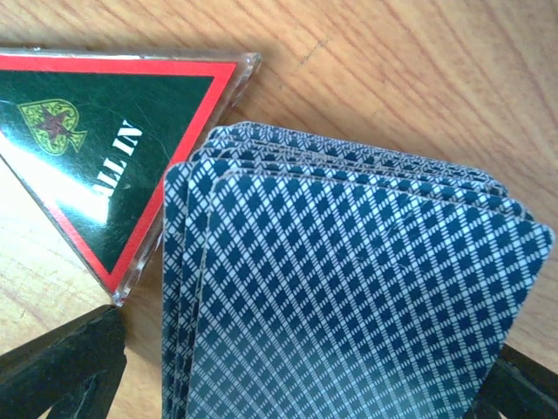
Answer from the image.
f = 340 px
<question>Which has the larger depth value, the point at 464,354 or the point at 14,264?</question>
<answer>point at 14,264</answer>
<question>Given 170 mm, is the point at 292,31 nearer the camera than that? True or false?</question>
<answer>True.</answer>
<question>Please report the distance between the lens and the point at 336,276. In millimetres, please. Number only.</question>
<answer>61</answer>
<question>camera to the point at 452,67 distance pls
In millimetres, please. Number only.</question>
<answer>77</answer>
